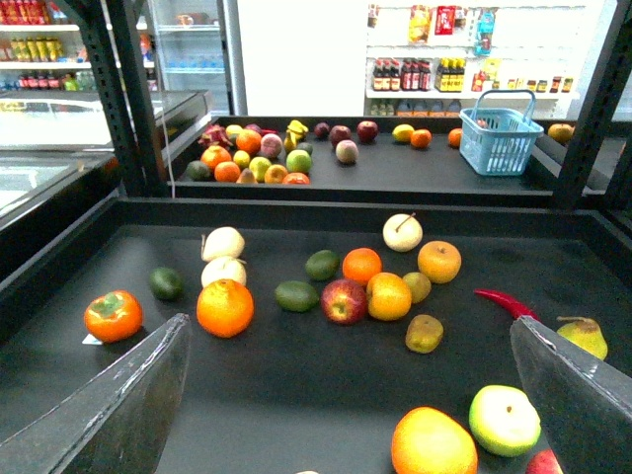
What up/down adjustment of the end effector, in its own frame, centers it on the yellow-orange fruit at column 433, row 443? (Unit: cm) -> down 34.6 cm
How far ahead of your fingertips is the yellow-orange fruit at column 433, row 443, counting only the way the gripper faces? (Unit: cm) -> 19.0 cm
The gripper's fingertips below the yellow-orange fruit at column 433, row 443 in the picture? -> no
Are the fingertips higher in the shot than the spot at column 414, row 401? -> yes
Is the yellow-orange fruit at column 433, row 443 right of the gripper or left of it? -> right
